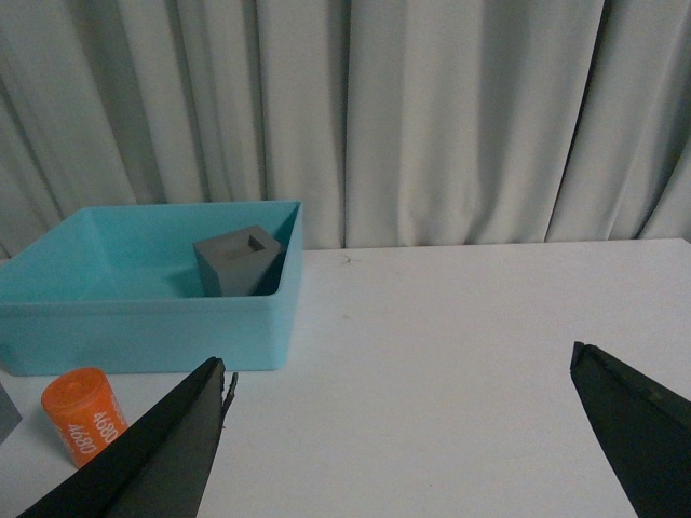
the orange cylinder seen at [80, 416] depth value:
0.327 m
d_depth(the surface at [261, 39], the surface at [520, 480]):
0.164 m
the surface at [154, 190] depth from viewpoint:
0.641 m
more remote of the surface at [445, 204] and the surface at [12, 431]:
the surface at [445, 204]
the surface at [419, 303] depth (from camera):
0.566 m
